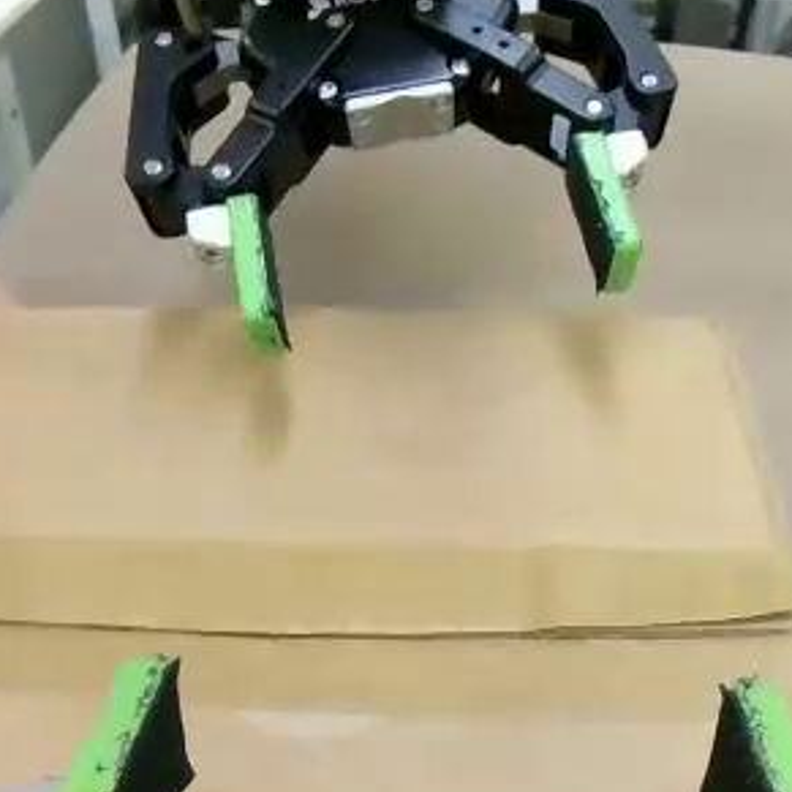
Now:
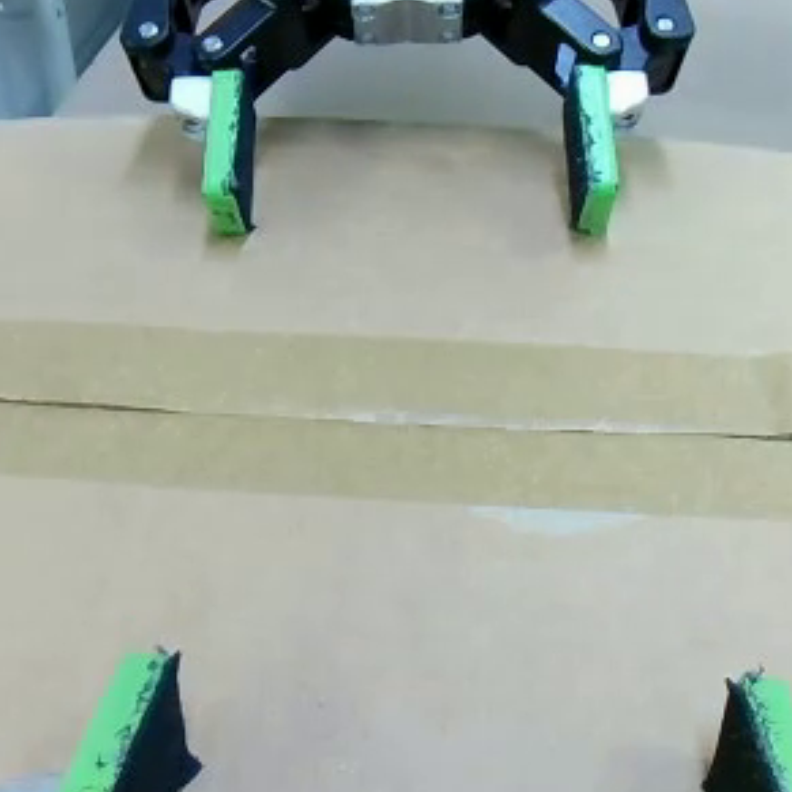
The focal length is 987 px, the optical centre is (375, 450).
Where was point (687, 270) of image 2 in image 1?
[486, 455]
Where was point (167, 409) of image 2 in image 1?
[0, 611]
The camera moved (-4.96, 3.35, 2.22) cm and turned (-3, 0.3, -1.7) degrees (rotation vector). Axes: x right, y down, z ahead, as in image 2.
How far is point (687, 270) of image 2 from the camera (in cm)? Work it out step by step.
In image 1: (486, 455)
Lens distortion: too large to triangulate
Depth ≈ 23.5 cm
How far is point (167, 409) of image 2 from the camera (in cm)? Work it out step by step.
In image 1: (0, 611)
Lens distortion: too large to triangulate
Depth ≈ 20.7 cm
